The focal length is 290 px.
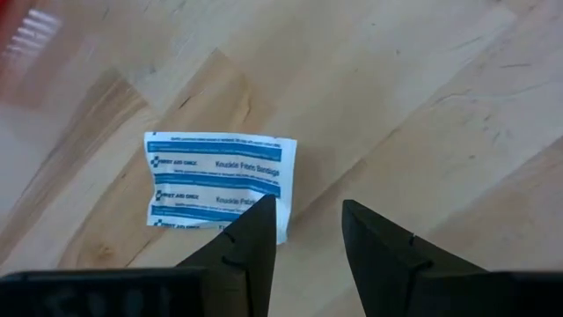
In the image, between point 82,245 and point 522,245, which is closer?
point 522,245

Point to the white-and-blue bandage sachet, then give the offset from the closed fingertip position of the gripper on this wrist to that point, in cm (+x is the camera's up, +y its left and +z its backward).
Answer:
(220,183), offset (0.7, 4.4, -4.0)

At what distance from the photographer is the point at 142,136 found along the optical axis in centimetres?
15.8

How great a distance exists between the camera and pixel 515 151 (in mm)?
117

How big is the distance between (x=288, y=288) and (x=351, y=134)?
0.293 feet

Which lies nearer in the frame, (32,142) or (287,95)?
(287,95)

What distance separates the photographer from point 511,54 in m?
0.111

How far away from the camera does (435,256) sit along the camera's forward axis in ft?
0.209

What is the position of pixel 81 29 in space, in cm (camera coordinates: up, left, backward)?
(7.2, 11.1, -15.4)

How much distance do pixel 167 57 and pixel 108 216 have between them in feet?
0.342

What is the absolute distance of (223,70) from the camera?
0.139 metres

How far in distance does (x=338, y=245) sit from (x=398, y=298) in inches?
3.09

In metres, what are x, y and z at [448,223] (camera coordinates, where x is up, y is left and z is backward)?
(-0.028, -0.075, -0.128)

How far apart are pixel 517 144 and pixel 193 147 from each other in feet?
0.484

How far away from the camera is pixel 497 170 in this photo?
120 mm

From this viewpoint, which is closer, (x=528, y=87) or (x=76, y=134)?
(x=528, y=87)

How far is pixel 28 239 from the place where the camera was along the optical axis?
0.196 meters

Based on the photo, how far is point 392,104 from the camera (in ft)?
0.408
